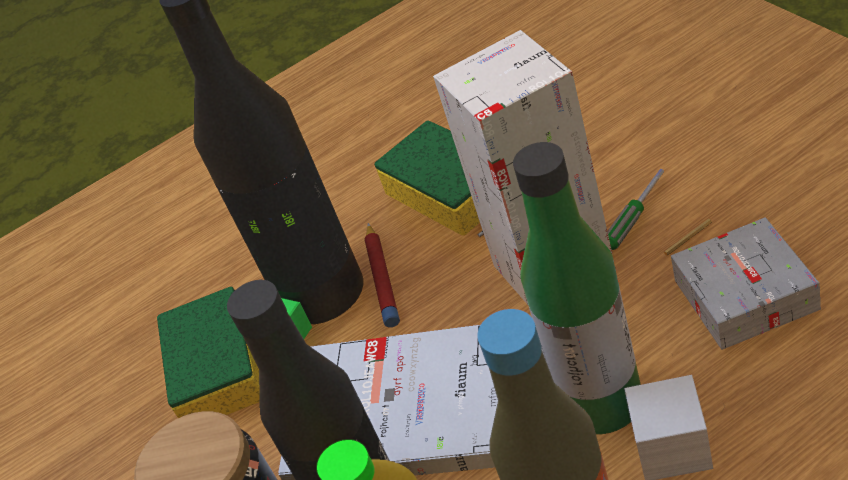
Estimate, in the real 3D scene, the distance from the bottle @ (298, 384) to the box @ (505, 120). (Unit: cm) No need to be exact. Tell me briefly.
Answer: Looks like 23 cm.
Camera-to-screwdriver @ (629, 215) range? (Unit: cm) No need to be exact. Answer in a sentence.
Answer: It's 94 cm away.
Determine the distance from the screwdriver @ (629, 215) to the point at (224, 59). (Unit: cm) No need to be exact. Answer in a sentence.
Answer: I'd say 35 cm.
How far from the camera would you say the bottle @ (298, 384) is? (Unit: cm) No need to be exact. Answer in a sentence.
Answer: The bottle @ (298, 384) sits about 68 cm away.
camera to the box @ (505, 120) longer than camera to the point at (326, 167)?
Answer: No.
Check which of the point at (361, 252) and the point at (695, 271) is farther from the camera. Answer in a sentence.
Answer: The point at (361, 252) is farther.
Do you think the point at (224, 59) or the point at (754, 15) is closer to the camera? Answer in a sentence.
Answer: The point at (224, 59) is closer to the camera.
